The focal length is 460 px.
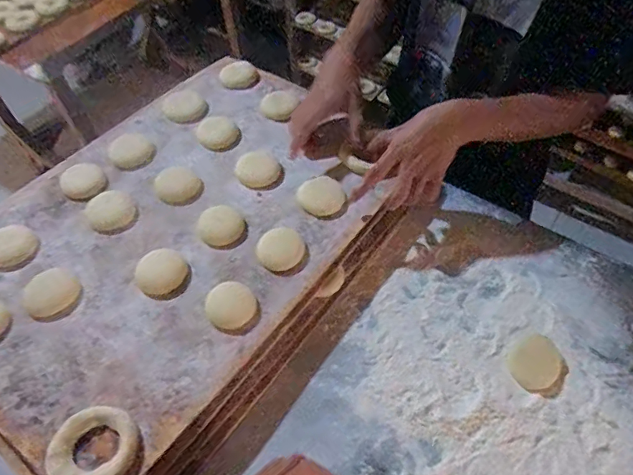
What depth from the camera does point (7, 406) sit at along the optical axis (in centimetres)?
48.9

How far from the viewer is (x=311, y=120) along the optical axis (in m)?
0.65

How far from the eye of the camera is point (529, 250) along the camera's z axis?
0.65 meters

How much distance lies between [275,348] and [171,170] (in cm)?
30.4

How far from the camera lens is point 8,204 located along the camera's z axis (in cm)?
69.4

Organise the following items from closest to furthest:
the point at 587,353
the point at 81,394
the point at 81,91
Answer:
the point at 81,394, the point at 587,353, the point at 81,91

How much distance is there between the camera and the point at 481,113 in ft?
1.96

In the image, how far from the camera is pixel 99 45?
1.47m

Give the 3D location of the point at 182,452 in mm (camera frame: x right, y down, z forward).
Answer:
(-135, 218, 475)

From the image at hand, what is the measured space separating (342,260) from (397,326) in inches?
4.31

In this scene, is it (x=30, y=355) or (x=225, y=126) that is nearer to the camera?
(x=30, y=355)

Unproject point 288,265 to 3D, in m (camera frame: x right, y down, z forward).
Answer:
(-0.034, 0.034, 0.577)

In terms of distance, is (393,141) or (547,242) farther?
(547,242)

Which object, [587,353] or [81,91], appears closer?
[587,353]

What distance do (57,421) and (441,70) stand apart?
25.87 inches

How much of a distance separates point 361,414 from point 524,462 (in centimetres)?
18.0

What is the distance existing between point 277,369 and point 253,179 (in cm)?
26.6

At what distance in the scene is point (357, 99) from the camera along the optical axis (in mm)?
652

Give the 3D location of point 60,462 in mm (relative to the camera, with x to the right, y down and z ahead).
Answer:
(-240, 212, 445)

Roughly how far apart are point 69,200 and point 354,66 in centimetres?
44.5

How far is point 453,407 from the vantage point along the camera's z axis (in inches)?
20.46

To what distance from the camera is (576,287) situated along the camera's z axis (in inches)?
24.03

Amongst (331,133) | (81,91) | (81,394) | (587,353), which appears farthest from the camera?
(81,91)
